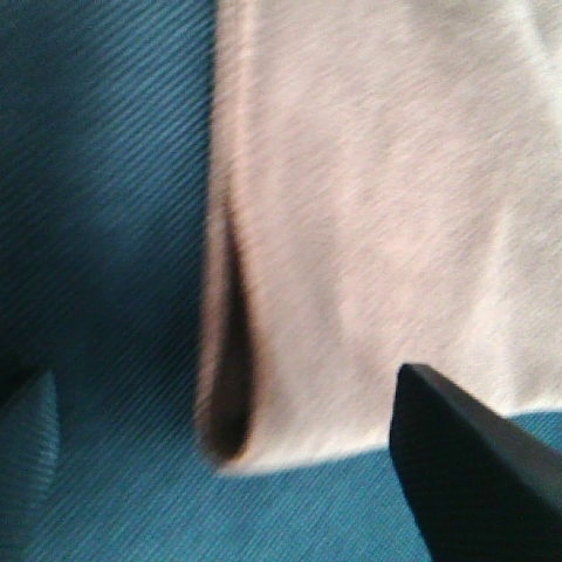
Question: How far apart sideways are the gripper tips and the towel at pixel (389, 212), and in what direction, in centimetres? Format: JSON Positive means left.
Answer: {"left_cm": -4.5}

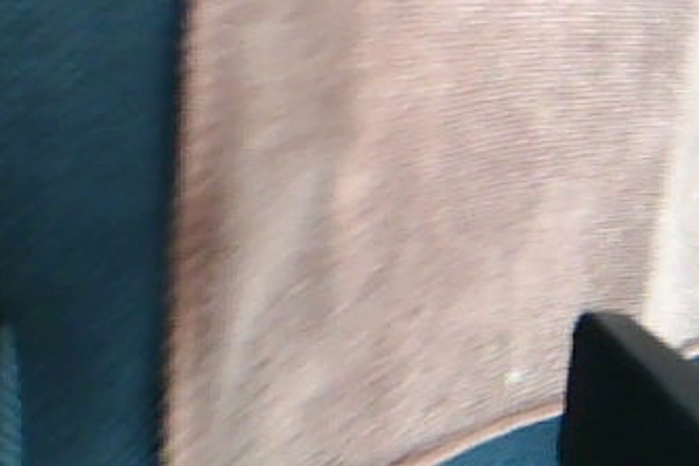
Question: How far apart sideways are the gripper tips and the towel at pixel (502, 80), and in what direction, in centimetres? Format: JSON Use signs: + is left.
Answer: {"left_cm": -4.0}

